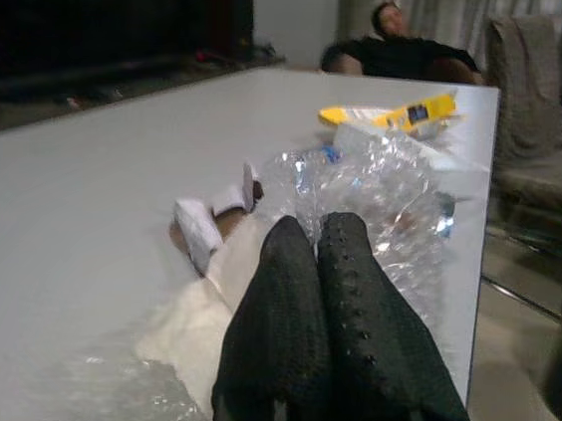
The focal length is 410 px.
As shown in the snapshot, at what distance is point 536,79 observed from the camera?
49.81 inches

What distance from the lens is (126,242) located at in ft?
1.11

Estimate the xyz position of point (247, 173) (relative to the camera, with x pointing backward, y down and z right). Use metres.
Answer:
(-0.365, -0.033, -0.030)

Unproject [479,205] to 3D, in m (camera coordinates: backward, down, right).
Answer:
(-0.422, -0.005, 0.208)

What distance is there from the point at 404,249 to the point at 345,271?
0.179 feet

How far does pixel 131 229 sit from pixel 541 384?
42.93 inches

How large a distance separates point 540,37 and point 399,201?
1.47 meters

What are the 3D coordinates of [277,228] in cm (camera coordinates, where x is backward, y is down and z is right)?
(-9.1, 0.4, -0.1)

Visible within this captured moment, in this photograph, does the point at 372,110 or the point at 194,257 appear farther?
the point at 372,110

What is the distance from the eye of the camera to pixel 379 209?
12.2cm

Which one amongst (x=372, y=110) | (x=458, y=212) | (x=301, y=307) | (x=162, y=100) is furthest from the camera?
(x=162, y=100)

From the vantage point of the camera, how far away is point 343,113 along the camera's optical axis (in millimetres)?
582

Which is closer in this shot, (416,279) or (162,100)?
(416,279)

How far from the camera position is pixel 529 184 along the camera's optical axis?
1.16 meters

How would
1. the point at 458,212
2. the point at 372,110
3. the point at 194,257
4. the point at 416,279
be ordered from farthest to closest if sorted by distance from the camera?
the point at 372,110 → the point at 458,212 → the point at 194,257 → the point at 416,279

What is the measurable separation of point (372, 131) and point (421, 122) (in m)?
0.15

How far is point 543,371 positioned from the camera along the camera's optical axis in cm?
104.9

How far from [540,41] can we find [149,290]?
1.45 meters

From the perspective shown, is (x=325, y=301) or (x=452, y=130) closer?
(x=325, y=301)

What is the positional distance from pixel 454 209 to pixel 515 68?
104.1 centimetres

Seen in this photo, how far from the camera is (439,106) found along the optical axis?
593mm

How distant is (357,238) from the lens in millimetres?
88

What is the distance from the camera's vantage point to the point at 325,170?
0.408ft
